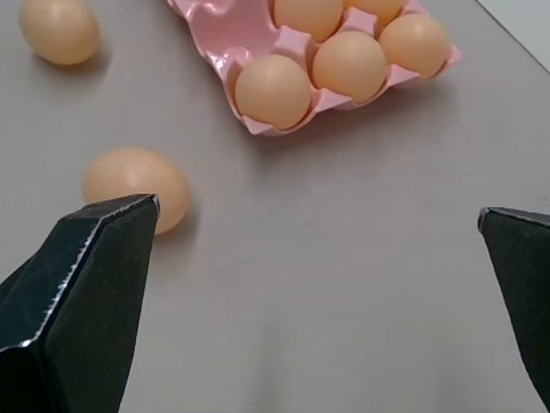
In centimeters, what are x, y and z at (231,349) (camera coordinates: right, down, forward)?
(-1.7, 5.8, 21.7)

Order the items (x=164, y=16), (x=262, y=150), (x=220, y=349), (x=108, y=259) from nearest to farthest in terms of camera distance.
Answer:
(x=108, y=259)
(x=220, y=349)
(x=262, y=150)
(x=164, y=16)

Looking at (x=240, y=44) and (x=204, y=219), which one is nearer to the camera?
(x=204, y=219)

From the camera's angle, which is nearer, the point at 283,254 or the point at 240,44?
the point at 283,254

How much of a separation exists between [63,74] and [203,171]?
0.105 metres

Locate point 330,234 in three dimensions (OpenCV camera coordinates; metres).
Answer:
(0.026, 0.013, 0.251)

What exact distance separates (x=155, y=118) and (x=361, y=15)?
0.429ft

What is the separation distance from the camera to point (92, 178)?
234 millimetres

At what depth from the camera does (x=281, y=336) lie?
22.1cm

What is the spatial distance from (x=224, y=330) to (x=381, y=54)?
16.0 centimetres

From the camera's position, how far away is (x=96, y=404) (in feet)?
0.228

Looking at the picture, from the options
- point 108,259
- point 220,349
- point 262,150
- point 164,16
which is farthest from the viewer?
point 164,16

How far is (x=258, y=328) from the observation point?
22.3cm

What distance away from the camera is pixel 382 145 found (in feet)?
0.934

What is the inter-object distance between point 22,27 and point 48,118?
55 millimetres

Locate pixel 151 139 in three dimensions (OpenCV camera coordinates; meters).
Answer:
(-0.064, -0.035, 0.276)

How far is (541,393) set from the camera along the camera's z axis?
8.2cm

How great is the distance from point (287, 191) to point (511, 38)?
0.202 m

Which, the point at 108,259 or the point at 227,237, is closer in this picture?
the point at 108,259

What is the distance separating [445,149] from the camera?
28.5 centimetres

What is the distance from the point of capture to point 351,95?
0.272 m

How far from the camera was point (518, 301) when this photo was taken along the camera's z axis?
0.294ft

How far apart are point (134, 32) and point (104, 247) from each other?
0.918 ft
